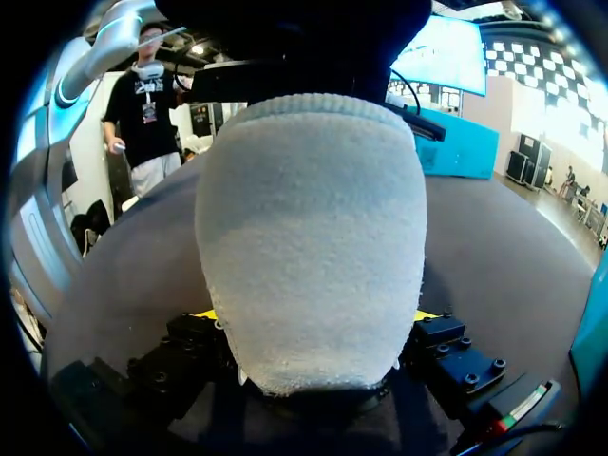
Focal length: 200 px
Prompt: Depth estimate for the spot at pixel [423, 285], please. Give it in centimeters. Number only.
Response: 14.4

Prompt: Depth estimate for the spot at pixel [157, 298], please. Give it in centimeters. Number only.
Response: 13.2

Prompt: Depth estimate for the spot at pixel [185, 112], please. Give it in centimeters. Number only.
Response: 327.3

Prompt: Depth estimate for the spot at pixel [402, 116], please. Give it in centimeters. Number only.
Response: 7.4

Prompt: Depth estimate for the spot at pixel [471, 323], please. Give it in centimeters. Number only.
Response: 10.6

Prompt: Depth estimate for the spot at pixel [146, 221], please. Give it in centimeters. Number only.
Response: 25.1

